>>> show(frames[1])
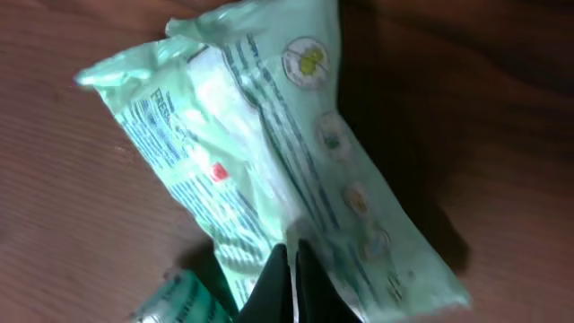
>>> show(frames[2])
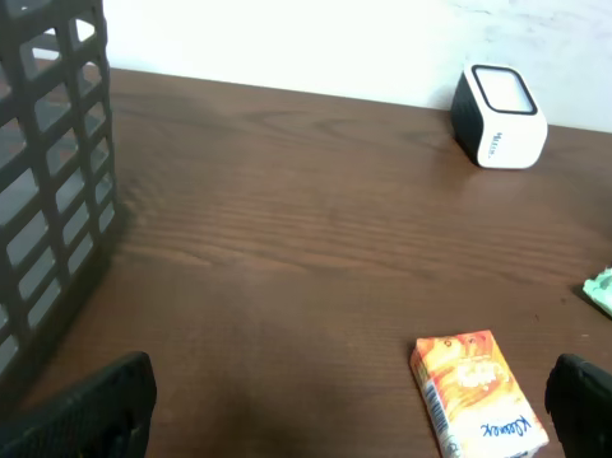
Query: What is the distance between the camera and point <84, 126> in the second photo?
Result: It's about 8.9 inches away.
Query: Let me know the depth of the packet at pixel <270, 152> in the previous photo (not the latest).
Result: Somewhere near 3.4 inches.
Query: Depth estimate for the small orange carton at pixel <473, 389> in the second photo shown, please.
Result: 9.1 inches, roughly.
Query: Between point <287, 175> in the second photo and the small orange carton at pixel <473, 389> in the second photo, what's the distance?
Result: They're about 10.6 inches apart.
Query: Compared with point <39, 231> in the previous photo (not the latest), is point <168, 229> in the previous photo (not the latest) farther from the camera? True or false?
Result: False
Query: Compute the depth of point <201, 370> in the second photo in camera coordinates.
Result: 10.1 inches, roughly.
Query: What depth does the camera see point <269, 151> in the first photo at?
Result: Its depth is about 3.4 inches.
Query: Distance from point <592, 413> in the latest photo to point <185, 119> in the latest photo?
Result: Around 19.1 inches, point to point.
